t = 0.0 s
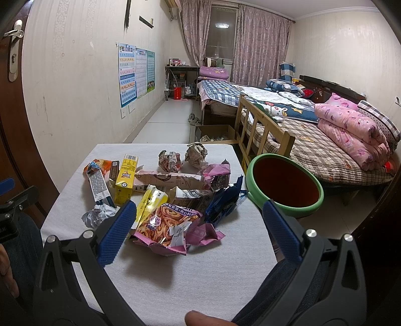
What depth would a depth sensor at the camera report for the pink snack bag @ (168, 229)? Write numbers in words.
Nine inches.
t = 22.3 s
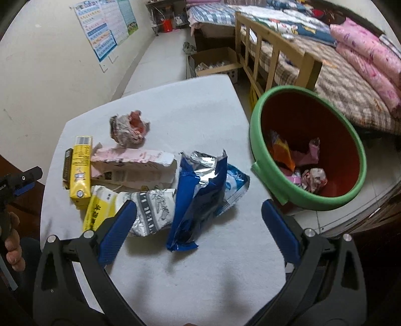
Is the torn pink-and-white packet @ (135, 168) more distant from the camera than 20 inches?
Nope.
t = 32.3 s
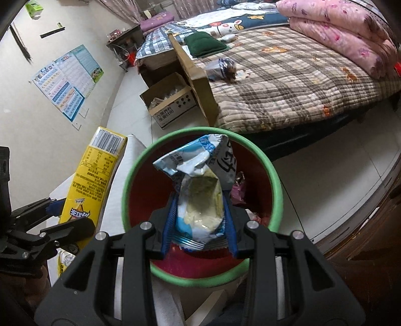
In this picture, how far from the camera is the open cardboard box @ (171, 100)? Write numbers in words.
Thirty-four inches.
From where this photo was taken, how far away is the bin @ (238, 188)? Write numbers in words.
Eleven inches.
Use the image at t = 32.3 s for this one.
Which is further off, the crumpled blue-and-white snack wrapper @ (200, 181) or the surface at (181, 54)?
The surface at (181, 54).
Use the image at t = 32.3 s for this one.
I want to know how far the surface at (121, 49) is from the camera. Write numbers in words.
Eighty-two inches.
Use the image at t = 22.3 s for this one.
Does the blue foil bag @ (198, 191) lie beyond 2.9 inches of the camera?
Yep.
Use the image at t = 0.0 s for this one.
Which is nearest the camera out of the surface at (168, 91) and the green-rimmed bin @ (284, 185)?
The green-rimmed bin @ (284, 185).
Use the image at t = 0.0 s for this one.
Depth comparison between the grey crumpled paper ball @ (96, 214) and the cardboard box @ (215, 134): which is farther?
The cardboard box.
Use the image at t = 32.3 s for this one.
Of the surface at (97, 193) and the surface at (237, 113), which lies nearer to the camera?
The surface at (97, 193).
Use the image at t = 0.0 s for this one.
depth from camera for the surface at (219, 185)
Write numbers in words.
Eleven inches.
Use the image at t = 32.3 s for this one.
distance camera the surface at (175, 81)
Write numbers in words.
Thirty-seven inches.
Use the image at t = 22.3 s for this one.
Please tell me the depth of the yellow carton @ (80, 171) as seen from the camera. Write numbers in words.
Eight inches.
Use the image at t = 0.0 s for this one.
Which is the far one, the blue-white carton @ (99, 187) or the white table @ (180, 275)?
The blue-white carton.
